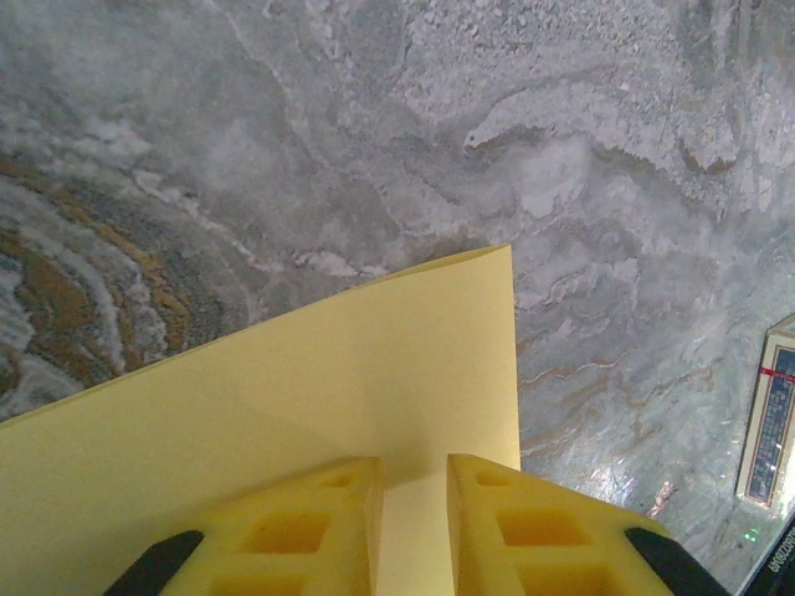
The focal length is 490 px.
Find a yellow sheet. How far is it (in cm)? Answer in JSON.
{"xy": [393, 369], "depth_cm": 8.8}
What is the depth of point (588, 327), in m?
0.127
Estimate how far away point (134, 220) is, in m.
0.060
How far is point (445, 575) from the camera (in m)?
0.110
